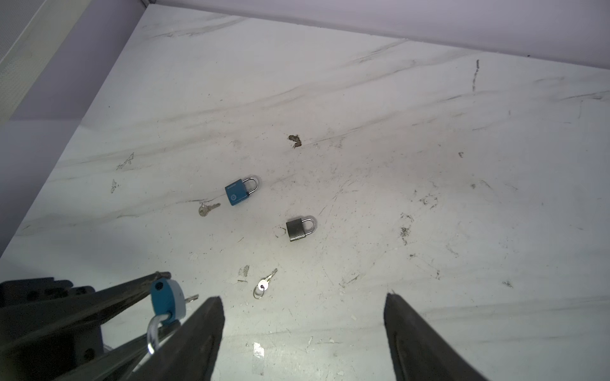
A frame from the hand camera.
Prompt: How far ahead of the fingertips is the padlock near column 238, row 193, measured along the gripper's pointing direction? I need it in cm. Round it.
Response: 29 cm

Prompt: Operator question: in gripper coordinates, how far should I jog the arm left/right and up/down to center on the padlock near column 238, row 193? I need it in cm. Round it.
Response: 11 cm left, then 11 cm down

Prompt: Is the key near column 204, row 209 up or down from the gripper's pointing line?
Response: down

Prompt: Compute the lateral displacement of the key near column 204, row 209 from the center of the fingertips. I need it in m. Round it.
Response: 0.18 m left

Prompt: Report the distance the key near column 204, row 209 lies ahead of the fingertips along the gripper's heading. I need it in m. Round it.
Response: 0.29 m

